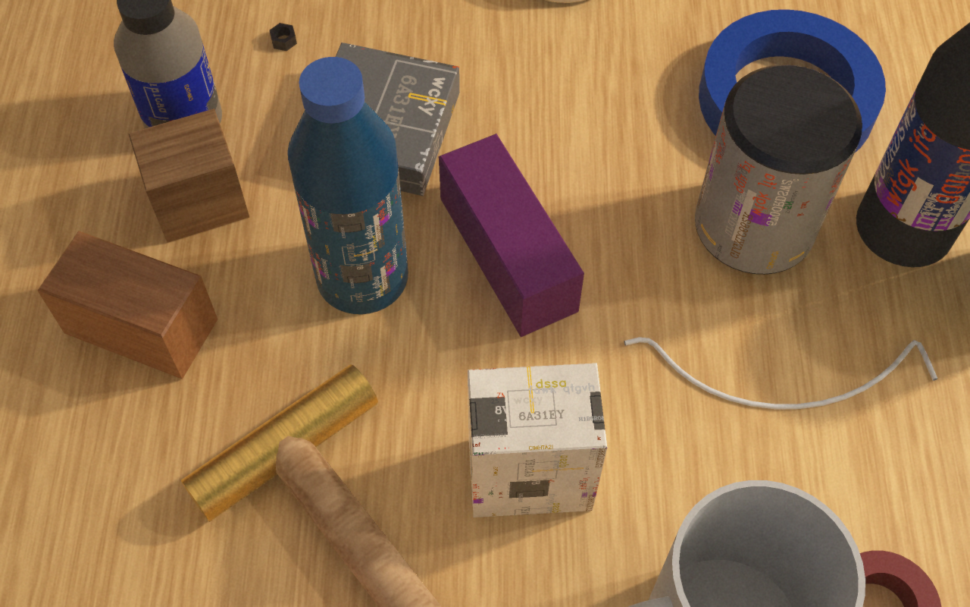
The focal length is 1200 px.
Input: What's the depth to pixel (724,188)? Reply in plain English.
Output: Pixel (724,188) appears at a camera distance of 67.1 centimetres.
Input: What is the depth value of the block seen at (189,175)? Reply in plain English.
Output: The estimated depth of the block seen at (189,175) from the camera is 68.7 centimetres.
Input: Tell me the distance between the camera and the box seen at (535,438). Reply in plain English.
Output: The range from the camera to the box seen at (535,438) is 57.2 centimetres.
Input: Pixel (828,517) vs pixel (671,442): is the first one farther from the camera? Reply YES or NO.
Output: NO
Input: please estimate depth for pixel (432,356)
Reply in plain English.
Output: The camera sees pixel (432,356) at a depth of 69.2 centimetres.
Input: Identify the one closer to the camera: pixel (295,259) or pixel (821,526). Reply in plain English.
Output: Of pixel (821,526) and pixel (295,259), the one nearer the lens is pixel (821,526).
Input: Tell me the distance from the viewpoint to pixel (897,98). Reply in plain English.
Output: Pixel (897,98) appears at a camera distance of 78.9 centimetres.
Input: What distance separates the block seen at (189,175) from pixel (671,442)? Reply in plain English.
Output: Straight-line distance, the block seen at (189,175) to pixel (671,442): 31.2 centimetres.
